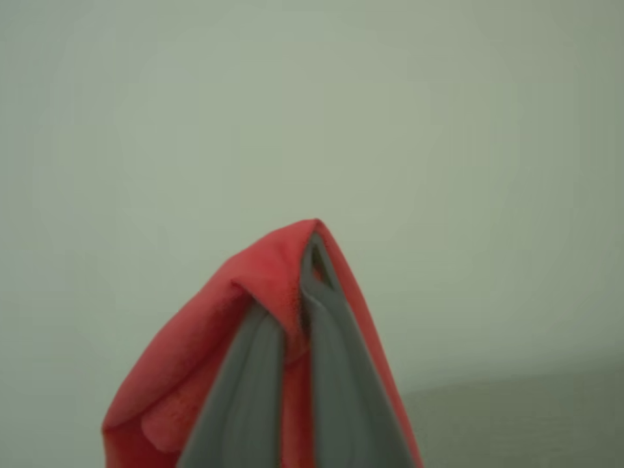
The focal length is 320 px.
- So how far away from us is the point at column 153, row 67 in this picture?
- Approx. 0.452 m
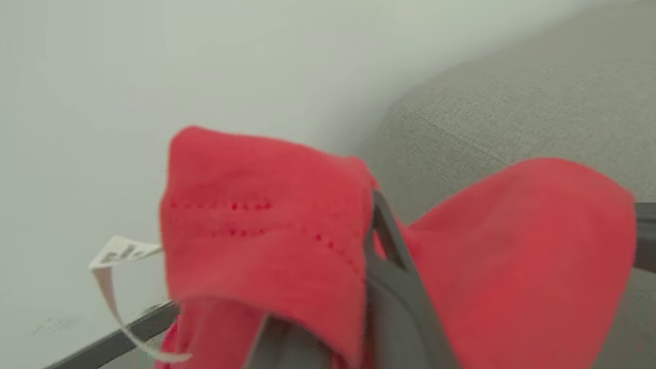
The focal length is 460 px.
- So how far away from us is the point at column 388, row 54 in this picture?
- Approx. 0.631 m
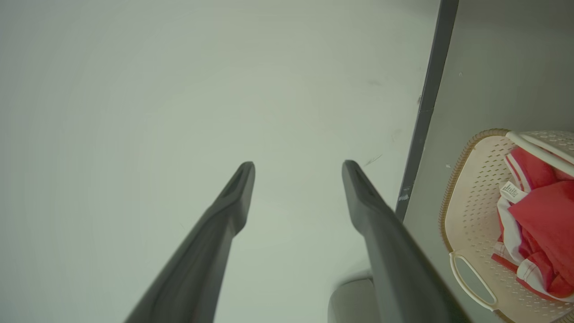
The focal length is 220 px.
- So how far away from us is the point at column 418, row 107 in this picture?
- Approx. 0.620 m
